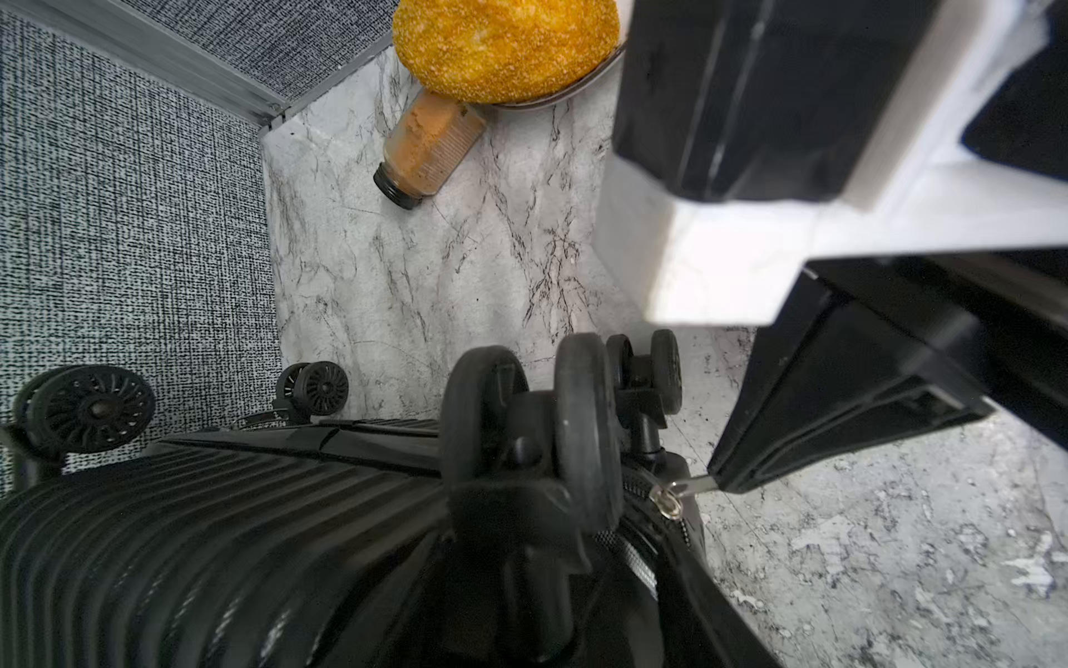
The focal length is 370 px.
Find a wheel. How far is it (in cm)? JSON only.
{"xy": [320, 388], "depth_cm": 33.3}
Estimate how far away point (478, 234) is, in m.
0.318
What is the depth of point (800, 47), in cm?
4.9
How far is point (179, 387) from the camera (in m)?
0.414
